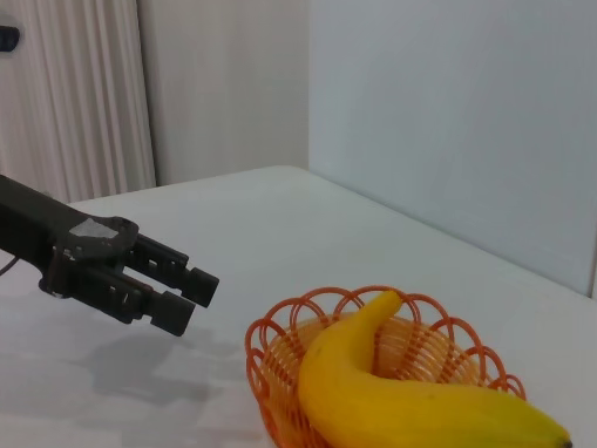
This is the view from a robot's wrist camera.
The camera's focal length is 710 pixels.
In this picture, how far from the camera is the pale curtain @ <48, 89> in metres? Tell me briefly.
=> Its depth is about 1.759 metres.
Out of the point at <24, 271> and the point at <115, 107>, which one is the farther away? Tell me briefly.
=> The point at <115, 107> is the farther one.
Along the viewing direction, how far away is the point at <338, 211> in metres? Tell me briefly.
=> Roughly 0.701 metres.
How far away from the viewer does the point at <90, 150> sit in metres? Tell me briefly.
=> Estimated at 1.922 metres.
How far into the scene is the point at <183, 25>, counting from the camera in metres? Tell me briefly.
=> Somewhere near 1.599 metres.
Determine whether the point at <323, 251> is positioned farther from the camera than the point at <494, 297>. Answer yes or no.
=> Yes.
